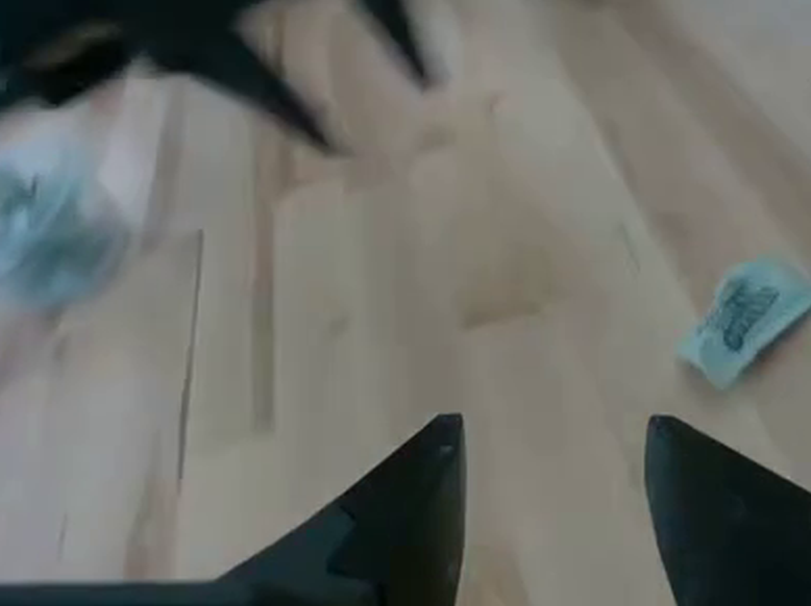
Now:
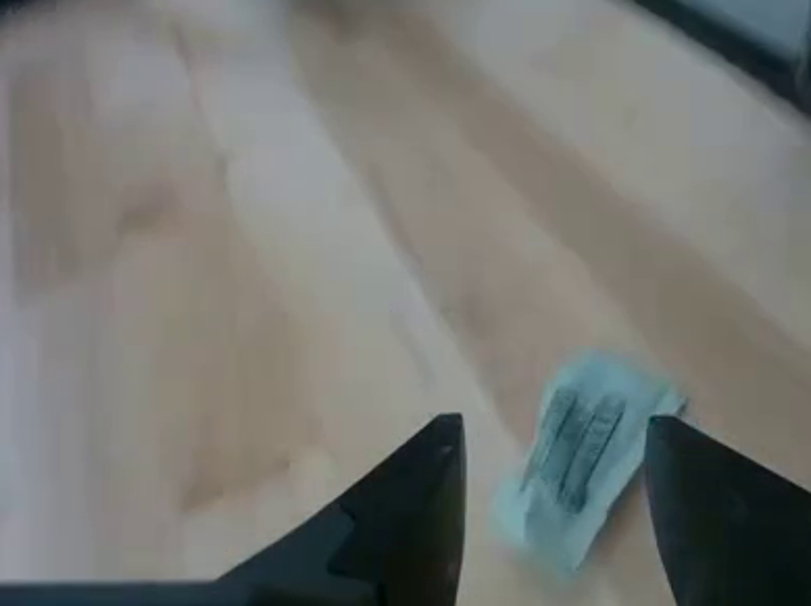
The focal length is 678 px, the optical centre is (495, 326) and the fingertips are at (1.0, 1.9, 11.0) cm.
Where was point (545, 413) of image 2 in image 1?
[719, 292]
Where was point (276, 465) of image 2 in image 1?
[530, 306]
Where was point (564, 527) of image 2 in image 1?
[724, 359]
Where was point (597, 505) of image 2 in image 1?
[751, 347]
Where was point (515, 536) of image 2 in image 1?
[691, 359]
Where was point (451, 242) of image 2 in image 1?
[662, 174]
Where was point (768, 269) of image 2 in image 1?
out of view
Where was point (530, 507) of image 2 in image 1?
[703, 343]
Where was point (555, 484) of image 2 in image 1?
[722, 332]
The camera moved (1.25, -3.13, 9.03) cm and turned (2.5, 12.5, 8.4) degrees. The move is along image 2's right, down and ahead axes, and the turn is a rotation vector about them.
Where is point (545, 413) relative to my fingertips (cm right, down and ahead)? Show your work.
In image 1: (719, 292)
Lens distortion: small
With the camera's turn undone = (719, 292) rotated by (-2.5, -12.5, -8.4) degrees = (559, 302)
Disparity in y = 302 - 413 = -111 px
Pixels from centre = 302 - 326 = -24 px
Depth = (focal length * move down - pixels from centre * move ahead) / disparity = (678 * (-3.13) - (-24) * 9.03) / (-111) = (-2122.14 - (-216.72)) / (-111) = -1905.42 / (-111) = 17.2 cm
Right of the camera = (x - centre x) * depth / focal length = (545 - 495) * 17.2 / 678 = 1.3 cm
Down from the camera = (y - centre y) * depth / focal length = (413 - 326) * 17.2 / 678 = 2.2 cm
From the fingertips = (right, down, depth) - fingertips = (1.3, 2.2, 17.2) - (1.0, 1.9, 11.0) = (0.3, 0.3, 6.2) cm
Between the fingers? no
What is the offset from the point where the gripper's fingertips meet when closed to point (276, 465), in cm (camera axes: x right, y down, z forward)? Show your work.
In image 1: (530, 306)
Lens distortion: small
With the camera's turn undone = (530, 306) rotated by (-2.5, -12.5, -8.4) degrees = (380, 342)
Disparity in y = 342 - 465 = -123 px
Pixels from centre = 342 - 326 = 16 px
Depth = (focal length * move down - pixels from centre * move ahead) / disparity = (678 * (-3.13) - 16 * 9.03) / (-123) = (-2122.14 - 144.48) / (-123) = -2266.62 / (-123) = 18.4 cm
Right of the camera = (x - centre x) * depth / focal length = (276 - 495) * 18.4 / 678 = -5.9 cm
Down from the camera = (y - centre y) * depth / focal length = (465 - 326) * 18.4 / 678 = 3.8 cm
From the fingertips = (right, down, depth) - fingertips = (-5.9, 3.8, 18.4) - (1.0, 1.9, 11.0) = (-6.9, 1.9, 7.4) cm
Between the fingers? no
